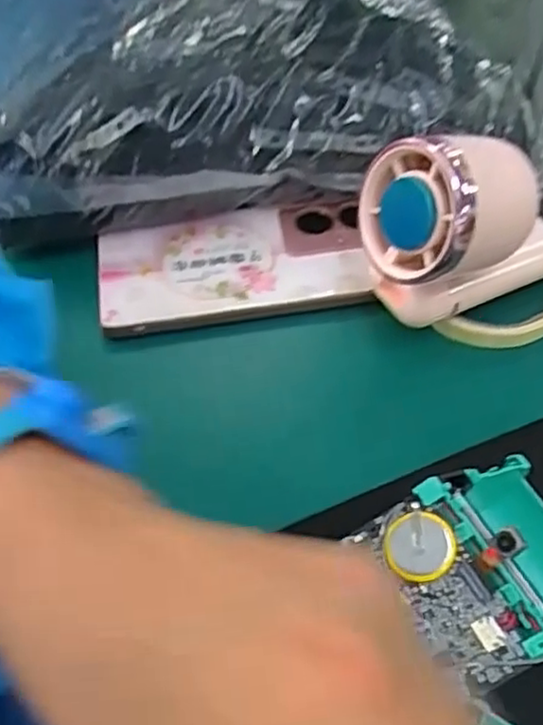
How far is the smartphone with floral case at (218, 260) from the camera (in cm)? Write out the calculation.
Edge pixels: (97, 290), (364, 251)
Real size ≈ 14.6 cm
Size in the image = sqrt((364 - 97)^2 + (290 - 251)^2) = 270 px
Focal length ≈ 680 px
Distance from the camera = focal length * real size / size in the image = 680 * 14.6 / 270 = 36.8 cm
